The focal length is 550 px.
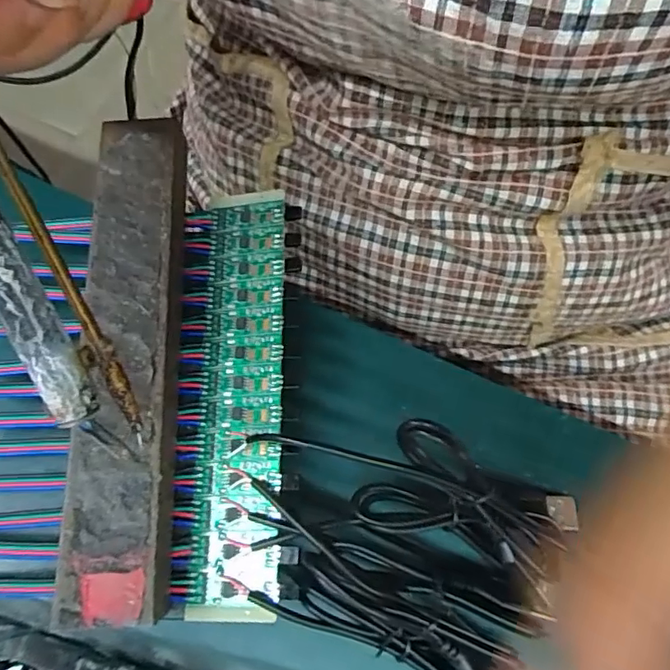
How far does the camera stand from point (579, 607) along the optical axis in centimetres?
8.3

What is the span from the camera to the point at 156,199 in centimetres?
21.6

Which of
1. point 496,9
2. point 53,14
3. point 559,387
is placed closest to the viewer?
point 496,9

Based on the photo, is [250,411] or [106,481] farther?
[250,411]

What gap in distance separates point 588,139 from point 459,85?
76 mm

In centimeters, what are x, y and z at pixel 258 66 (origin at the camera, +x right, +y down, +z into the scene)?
(-3.6, -12.6, 25.8)

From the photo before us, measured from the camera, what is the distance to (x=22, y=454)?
218mm

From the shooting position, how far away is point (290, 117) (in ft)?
0.851

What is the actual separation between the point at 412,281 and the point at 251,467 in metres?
0.126

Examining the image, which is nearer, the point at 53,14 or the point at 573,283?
the point at 53,14

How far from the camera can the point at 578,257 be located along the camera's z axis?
253 mm

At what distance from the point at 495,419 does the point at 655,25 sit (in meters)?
0.142

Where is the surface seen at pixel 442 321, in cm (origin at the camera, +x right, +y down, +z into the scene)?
(5.7, -0.7, 29.4)

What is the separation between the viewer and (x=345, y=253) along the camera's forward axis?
0.277 meters

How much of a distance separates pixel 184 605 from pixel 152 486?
0.044 meters

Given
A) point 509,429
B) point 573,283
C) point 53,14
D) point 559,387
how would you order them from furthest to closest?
point 559,387 → point 573,283 → point 509,429 → point 53,14

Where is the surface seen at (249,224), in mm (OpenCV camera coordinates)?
(-36, -47, 232)

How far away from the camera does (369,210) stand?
265 millimetres

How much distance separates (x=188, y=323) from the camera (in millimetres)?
222

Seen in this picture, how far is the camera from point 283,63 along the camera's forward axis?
0.247m

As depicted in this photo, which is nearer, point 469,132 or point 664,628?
point 664,628

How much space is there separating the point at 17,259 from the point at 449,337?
0.228 meters

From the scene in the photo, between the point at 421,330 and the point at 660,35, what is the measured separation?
0.624 feet
